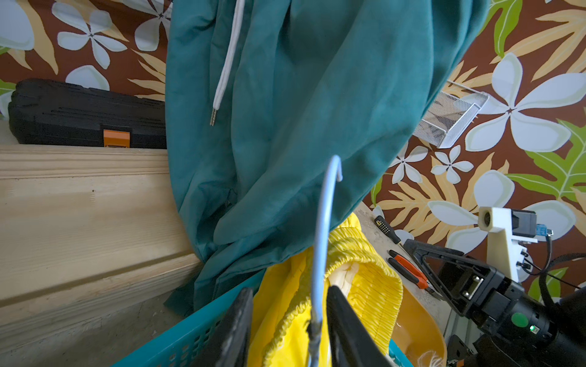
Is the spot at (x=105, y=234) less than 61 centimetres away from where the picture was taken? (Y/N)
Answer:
Y
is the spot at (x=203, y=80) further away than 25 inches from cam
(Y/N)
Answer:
N
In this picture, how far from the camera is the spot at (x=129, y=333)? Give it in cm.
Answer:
Looking through the camera, the spot at (x=129, y=333) is about 23.5 centimetres away.
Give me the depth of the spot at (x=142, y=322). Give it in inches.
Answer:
In this image, the depth of the spot at (x=142, y=322) is roughly 9.7 inches.
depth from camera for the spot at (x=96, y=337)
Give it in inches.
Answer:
In this image, the depth of the spot at (x=96, y=337) is roughly 8.7 inches.
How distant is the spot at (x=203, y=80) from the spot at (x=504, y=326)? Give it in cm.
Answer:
Going straight from the spot at (x=504, y=326) to the spot at (x=203, y=80) covers 47.5 centimetres.
